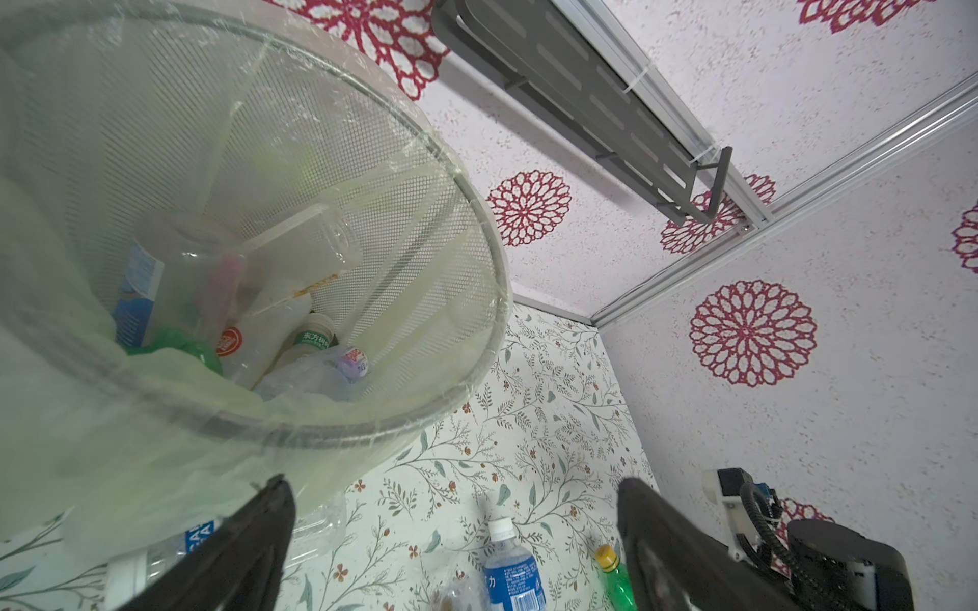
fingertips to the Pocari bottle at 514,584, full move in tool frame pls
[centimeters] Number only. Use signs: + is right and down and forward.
5.4, 33.7, 14.0

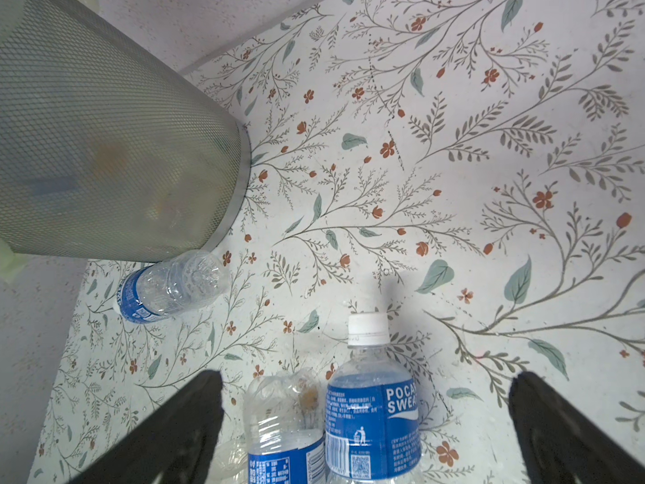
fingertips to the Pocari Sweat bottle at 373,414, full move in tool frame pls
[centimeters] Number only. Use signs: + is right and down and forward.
0.2, 9.8, 5.5

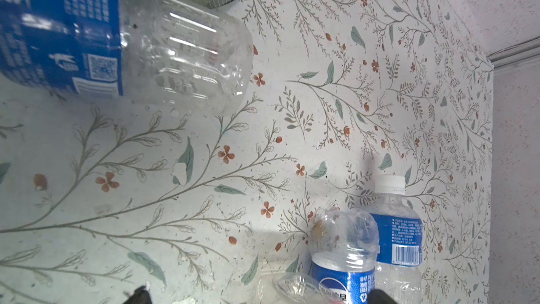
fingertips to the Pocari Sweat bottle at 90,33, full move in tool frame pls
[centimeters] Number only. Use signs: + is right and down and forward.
-7.5, -9.4, 5.0

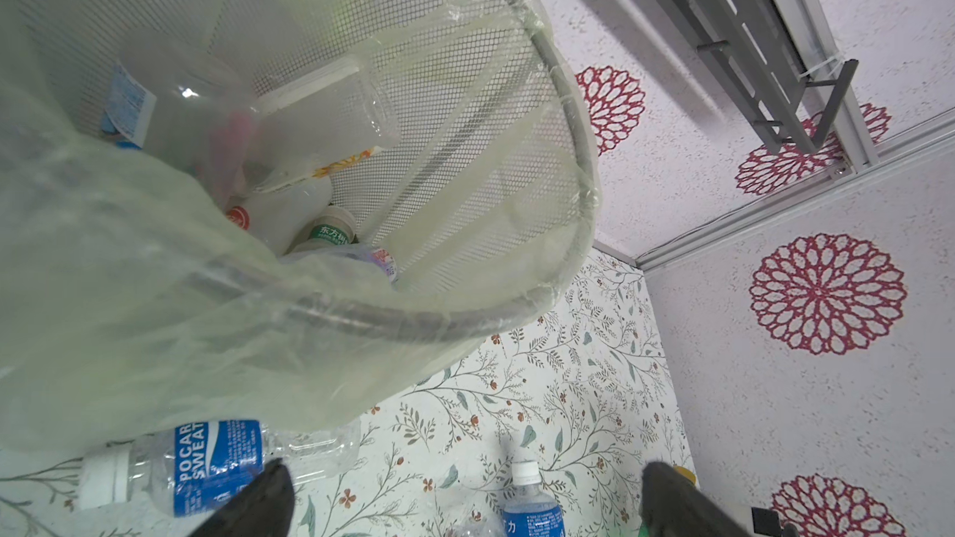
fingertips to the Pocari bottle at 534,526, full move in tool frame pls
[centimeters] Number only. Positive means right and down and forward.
5.6, 28.7, 15.7

